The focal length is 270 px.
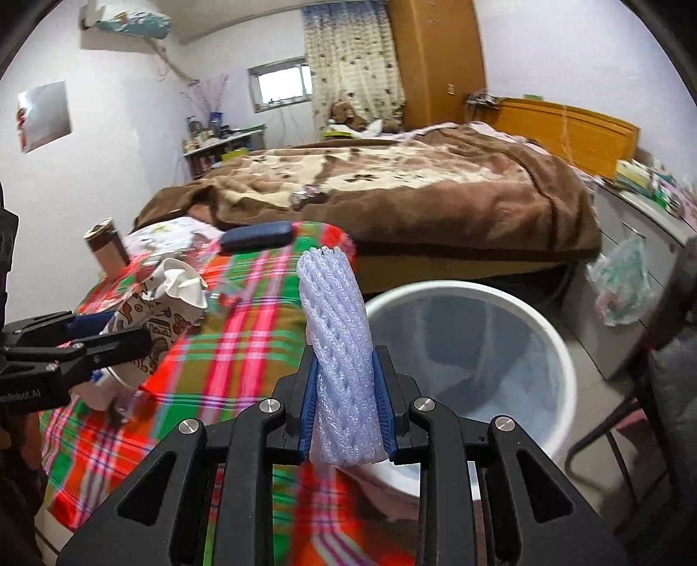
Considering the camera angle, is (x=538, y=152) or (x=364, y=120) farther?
(x=364, y=120)

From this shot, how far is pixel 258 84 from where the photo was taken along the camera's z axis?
2009 millimetres

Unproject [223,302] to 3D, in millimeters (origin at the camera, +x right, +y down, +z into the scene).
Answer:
(-143, 16, 304)

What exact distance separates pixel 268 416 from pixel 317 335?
0.159ft

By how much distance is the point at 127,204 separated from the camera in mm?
1304

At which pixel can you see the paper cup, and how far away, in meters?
(161, 314), 0.125 meters

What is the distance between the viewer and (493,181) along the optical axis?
2.233 feet

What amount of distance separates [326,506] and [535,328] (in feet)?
0.934

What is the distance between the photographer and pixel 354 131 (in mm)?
2118

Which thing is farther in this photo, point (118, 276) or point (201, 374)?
point (118, 276)

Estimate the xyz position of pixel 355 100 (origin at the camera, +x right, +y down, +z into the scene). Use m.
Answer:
(0.134, -1.825, 2.124)

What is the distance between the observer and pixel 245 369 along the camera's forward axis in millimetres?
240

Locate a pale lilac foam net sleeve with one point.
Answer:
(338, 331)

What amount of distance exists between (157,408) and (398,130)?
267.3 centimetres

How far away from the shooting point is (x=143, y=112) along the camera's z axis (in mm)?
1296

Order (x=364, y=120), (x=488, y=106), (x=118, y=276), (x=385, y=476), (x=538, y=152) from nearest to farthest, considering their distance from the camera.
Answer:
(x=385, y=476) < (x=118, y=276) < (x=538, y=152) < (x=488, y=106) < (x=364, y=120)

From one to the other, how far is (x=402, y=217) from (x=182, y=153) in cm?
233.0

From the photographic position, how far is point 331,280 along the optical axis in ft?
0.433

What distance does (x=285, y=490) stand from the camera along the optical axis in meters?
0.159
